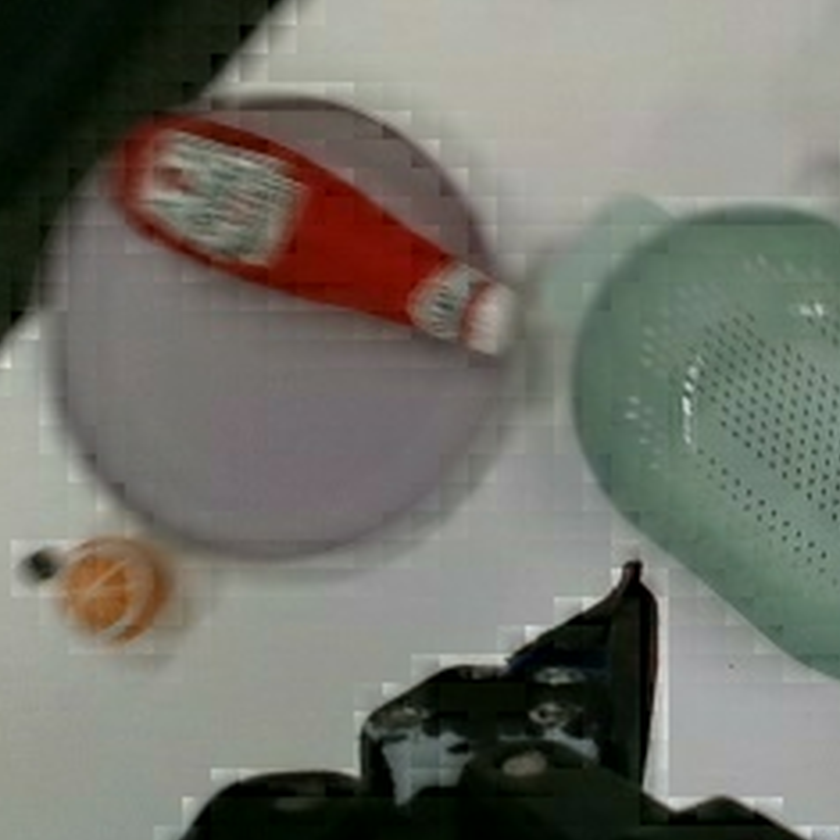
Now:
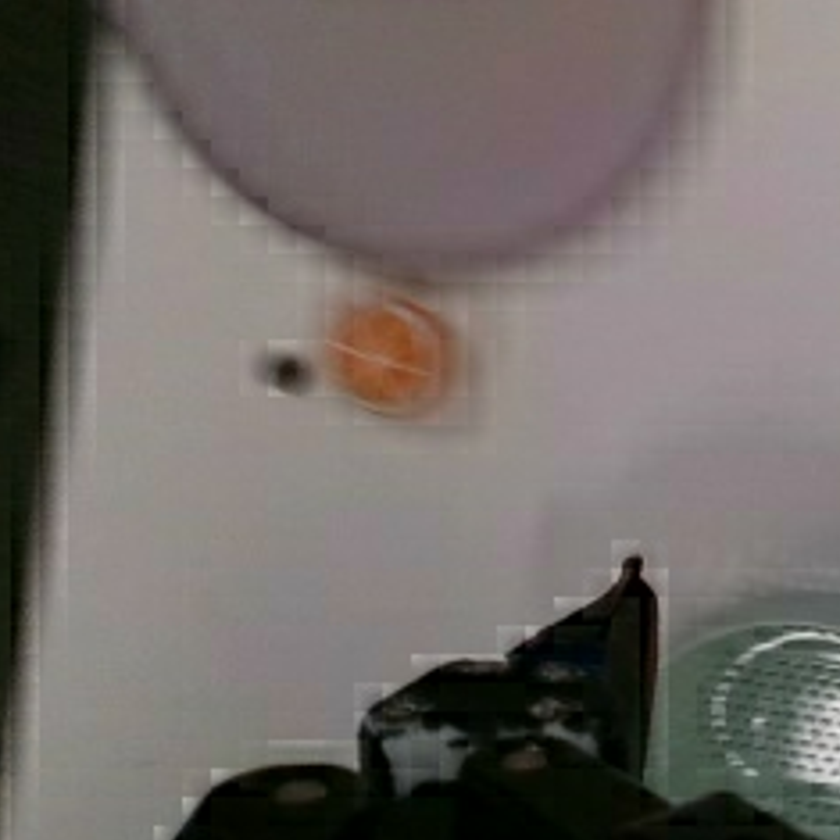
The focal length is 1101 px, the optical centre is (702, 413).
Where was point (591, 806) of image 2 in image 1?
on the gripper
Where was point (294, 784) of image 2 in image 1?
on the gripper
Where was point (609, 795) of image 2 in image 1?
on the gripper
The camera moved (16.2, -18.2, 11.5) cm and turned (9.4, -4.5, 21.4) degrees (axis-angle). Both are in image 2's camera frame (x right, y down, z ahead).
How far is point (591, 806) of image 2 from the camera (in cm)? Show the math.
Match in image 1: it moves with the camera, so can't triangulate
Estimated depth ~ 9.6 cm
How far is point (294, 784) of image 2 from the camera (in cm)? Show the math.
Match in image 1: it moves with the camera, so can't triangulate
Estimated depth ~ 9.8 cm
